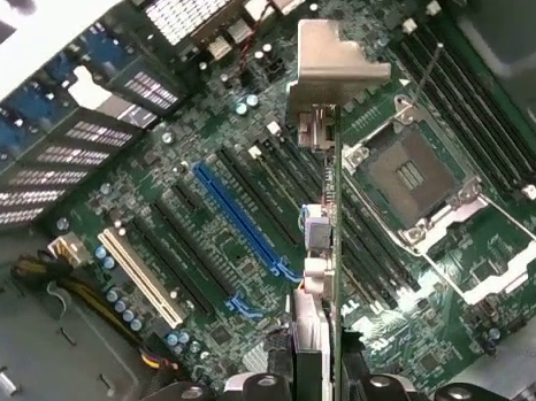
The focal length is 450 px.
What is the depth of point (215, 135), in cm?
32.7
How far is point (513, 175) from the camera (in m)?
0.325
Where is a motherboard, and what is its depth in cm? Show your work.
Position in the image: (190, 225)
Edges: (167, 345), (493, 81)
Apparent span = sqrt((493 - 167)^2 + (345 - 81)^2) = 419 px
Physical span: about 30.4 cm
Distance from the camera = focal length * physical span / apparent span = 450 * 30.4 / 419 = 32.6 cm
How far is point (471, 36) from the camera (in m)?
0.319
